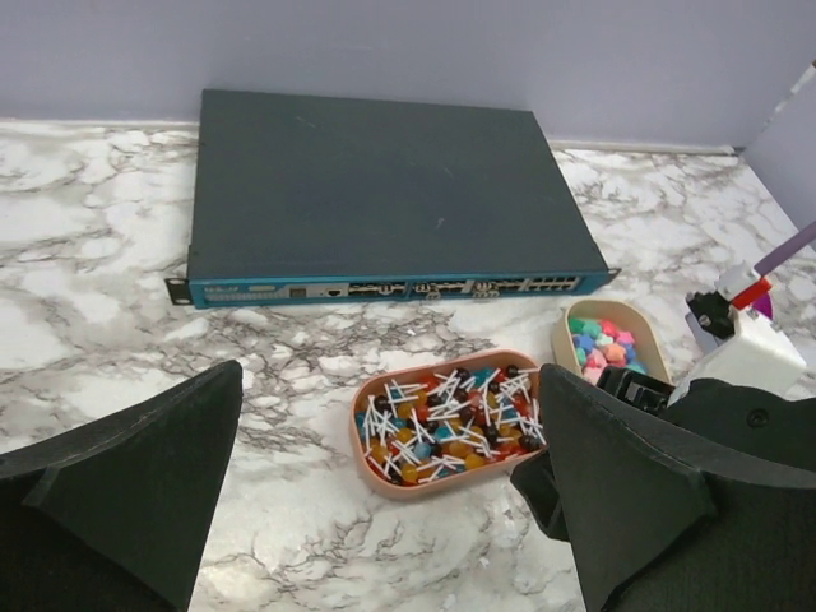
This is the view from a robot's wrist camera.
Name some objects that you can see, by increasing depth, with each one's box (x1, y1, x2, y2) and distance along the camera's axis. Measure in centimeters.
1. oval tray of lollipops: [349, 349, 546, 500], 43.2 cm
2. black network switch: [168, 91, 616, 307], 52.9 cm
3. beige oval basket: [551, 300, 671, 384], 55.0 cm

